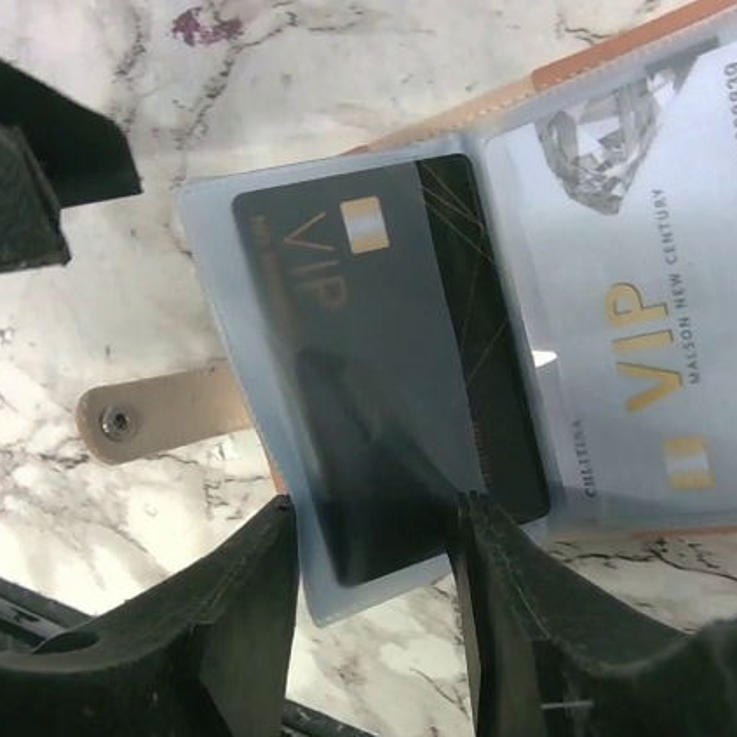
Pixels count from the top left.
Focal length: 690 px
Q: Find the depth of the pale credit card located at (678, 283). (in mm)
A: Seen from the camera, the pale credit card located at (678, 283) lies at a depth of 135 mm.
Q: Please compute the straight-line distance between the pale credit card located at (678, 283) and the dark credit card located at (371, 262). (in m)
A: The distance of the pale credit card located at (678, 283) from the dark credit card located at (371, 262) is about 0.061 m.
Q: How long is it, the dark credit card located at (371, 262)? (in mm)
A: The estimate for the length of the dark credit card located at (371, 262) is 75 mm.
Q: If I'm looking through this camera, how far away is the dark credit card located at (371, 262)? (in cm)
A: The dark credit card located at (371, 262) is at a depth of 13.8 cm.
